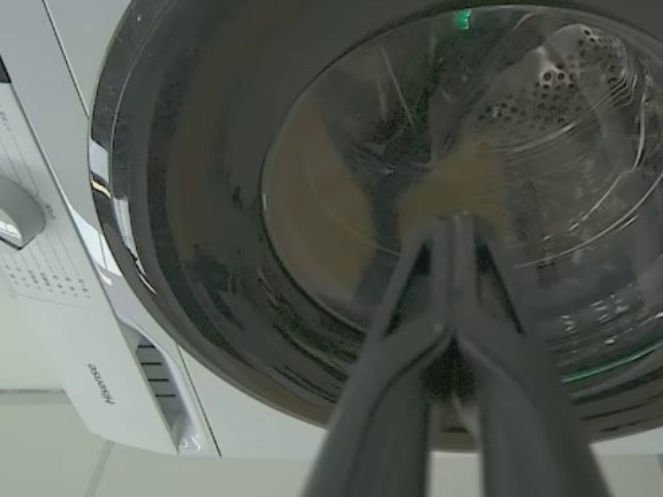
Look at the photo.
Which is at a greater distance from the camera, the point at (382, 93) or the point at (75, 282)?
the point at (75, 282)
Determine whether the point at (305, 223) is located at a distance greater than 80 centimeters from the camera. (Y/N)
N
How much farther from the viewer is the point at (203, 443) than the point at (409, 159)? Round it.
approximately 22 centimeters
what depth is the point at (597, 390) at
Round it.
approximately 51 centimeters
What distance separates the point at (293, 273) from the camera? Round it.
approximately 49 centimeters
Straight-line distance, the point at (597, 390) to the point at (75, 282)? Round it.
approximately 42 centimeters
what's the real distance the point at (382, 93) to the point at (203, 443)
Round it.
approximately 42 centimeters
How far is the point at (305, 223) to the point at (409, 159)? Round it.
approximately 8 centimeters
